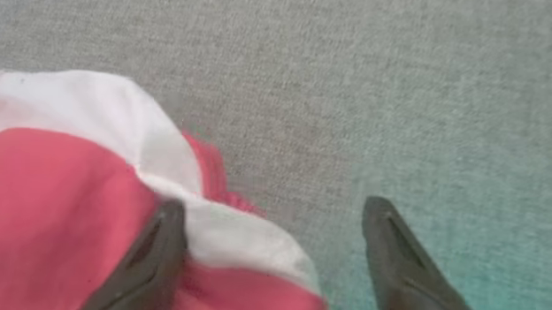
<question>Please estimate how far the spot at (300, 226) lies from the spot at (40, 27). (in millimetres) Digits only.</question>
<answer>132</answer>
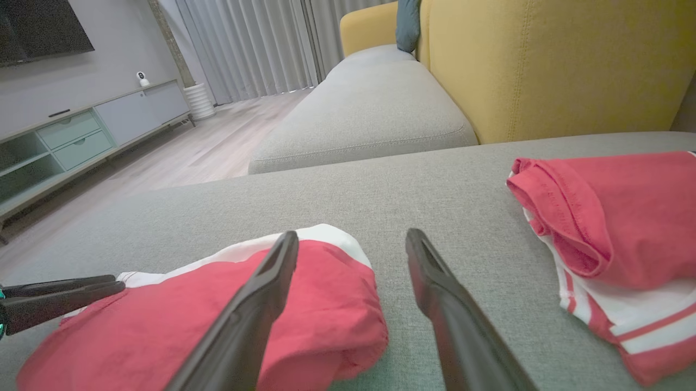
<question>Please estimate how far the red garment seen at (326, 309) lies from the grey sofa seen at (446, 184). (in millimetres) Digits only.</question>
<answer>217</answer>
